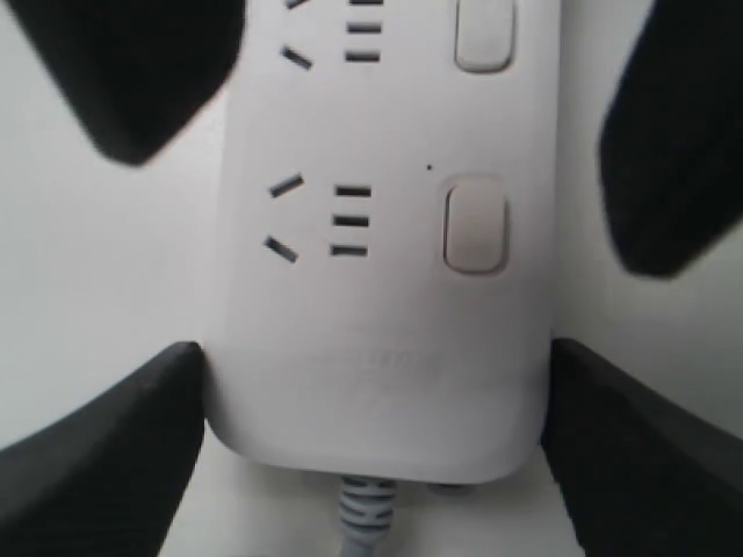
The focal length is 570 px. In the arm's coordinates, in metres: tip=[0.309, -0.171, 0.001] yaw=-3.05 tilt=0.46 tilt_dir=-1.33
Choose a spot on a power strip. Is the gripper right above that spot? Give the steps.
Power strip: pixel (377, 341)
Spot straight below the gripper: (376, 405)
Offset right in the image ≈ 0.000 m
Offset up in the image ≈ 0.014 m
Image right, in the arm's axes = (cos(yaw), sin(yaw)) = (cos(-3.05), sin(-3.05)) = (-0.996, -0.091)
Image up, in the arm's axes = (-sin(yaw), cos(yaw)) = (0.091, -0.996)
Move = offset right × image right + offset up × image up = 0.000 × (-0.996, -0.091) + 0.014 × (0.091, -0.996) = (0.001, -0.014) m
Target = tip + move = (0.309, -0.171) + (0.001, -0.014) = (0.310, -0.185) m
Length of the move = √(0.001² + (-0.014)²) = 0.014 m
Lined up (within 0.02 m)? 0.014 < 0.02, so yes
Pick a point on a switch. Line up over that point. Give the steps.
Switch: pixel (485, 23)
Spot straight below the gripper: (376, 405)
Offset right in the image ≈ 0.022 m
Offset up in the image ≈ 0.079 m
Image right, in the arm's axes = (cos(yaw), sin(yaw)) = (cos(-3.05), sin(-3.05)) = (-0.996, -0.091)
Image up, in the arm's axes = (-sin(yaw), cos(yaw)) = (0.091, -0.996)
Move = offset right × image right + offset up × image up = 0.022 × (-0.996, -0.091) + 0.079 × (0.091, -0.996) = (-0.015, -0.081) m
Target = tip + move = (0.309, -0.171) + (-0.015, -0.081) = (0.294, -0.252) m
Length of the move = √((-0.015)² + (-0.081)²) = 0.082 m
Lined up before moving (within 0.02 m)? 0.082 ≥ 0.02, so no
